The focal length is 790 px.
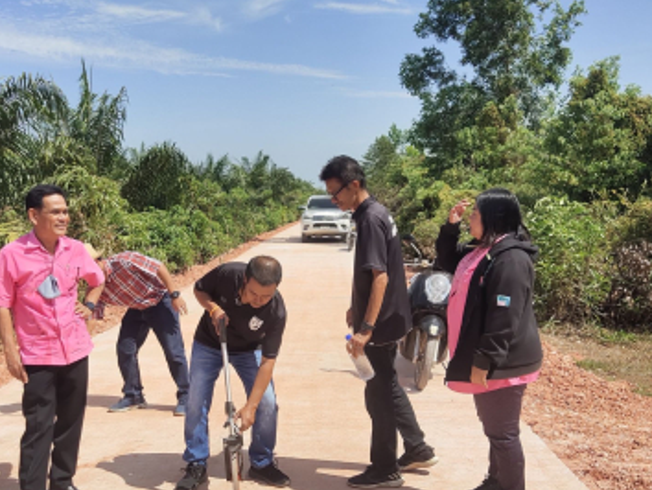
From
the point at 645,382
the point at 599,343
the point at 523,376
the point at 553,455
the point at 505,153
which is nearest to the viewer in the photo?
the point at 523,376

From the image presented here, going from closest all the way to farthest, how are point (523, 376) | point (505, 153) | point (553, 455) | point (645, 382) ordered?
point (523, 376) → point (553, 455) → point (645, 382) → point (505, 153)

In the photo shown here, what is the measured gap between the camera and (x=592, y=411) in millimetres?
6211

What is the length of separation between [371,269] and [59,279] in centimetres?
158

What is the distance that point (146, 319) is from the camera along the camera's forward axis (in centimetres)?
591

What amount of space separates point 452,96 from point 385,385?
30.2 m

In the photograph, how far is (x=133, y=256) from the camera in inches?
222

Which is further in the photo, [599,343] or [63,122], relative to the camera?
[63,122]

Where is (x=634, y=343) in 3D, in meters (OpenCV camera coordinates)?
(3.34, 1.08, 8.86)

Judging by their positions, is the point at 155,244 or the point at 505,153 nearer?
the point at 155,244

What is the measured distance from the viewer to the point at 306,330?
9268 mm

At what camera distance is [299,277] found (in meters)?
14.9

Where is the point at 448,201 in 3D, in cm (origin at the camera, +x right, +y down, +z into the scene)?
(303, -107, 2014)

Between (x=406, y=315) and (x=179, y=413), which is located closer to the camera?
(x=406, y=315)

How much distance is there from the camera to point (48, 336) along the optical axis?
3792 mm

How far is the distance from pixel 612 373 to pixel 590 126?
793 centimetres

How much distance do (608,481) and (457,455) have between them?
864 mm

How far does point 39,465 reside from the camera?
375cm

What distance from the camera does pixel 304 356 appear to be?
7878 mm

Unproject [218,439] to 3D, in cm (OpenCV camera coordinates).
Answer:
(-73, 132, 528)

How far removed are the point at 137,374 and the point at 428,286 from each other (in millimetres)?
2487

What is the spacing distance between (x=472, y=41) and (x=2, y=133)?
25.4 m

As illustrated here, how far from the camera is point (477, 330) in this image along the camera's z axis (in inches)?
147
